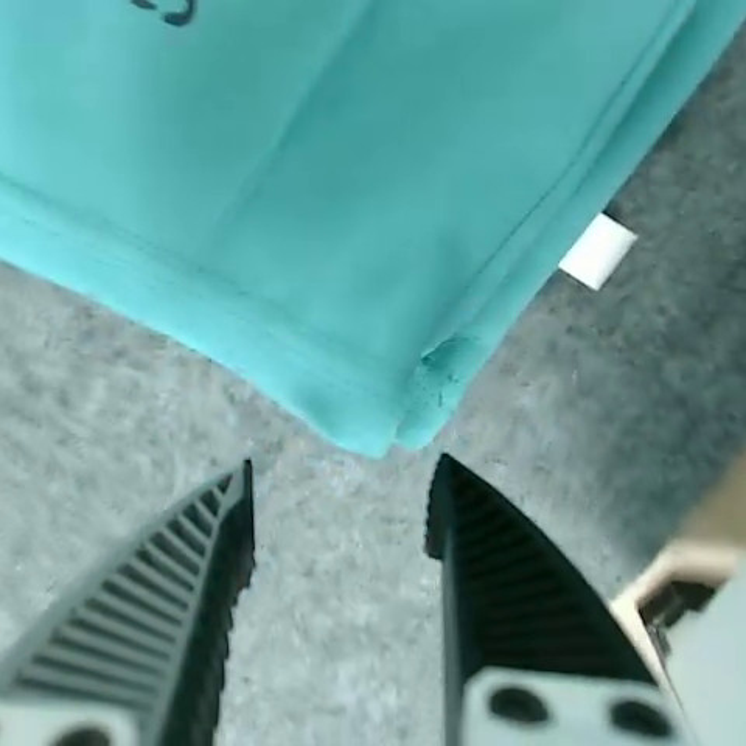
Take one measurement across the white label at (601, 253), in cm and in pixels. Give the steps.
Actual size ≈ 1.0 cm
Edges: (579, 238), (617, 265)
Size in pixels = √((617 - 579)² + (265 - 238)²) = 47 px
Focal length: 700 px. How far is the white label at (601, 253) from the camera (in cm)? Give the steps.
Distance from the camera = focal length × actual size / size in pixels = 700 × 1.0 / 47 = 14.9 cm
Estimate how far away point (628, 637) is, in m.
0.084
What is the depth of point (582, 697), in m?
0.073
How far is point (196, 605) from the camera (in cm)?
9.4
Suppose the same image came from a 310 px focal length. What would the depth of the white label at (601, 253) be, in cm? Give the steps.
Distance from the camera = focal length × actual size / size in pixels = 310 × 1.0 / 47 = 6.6 cm
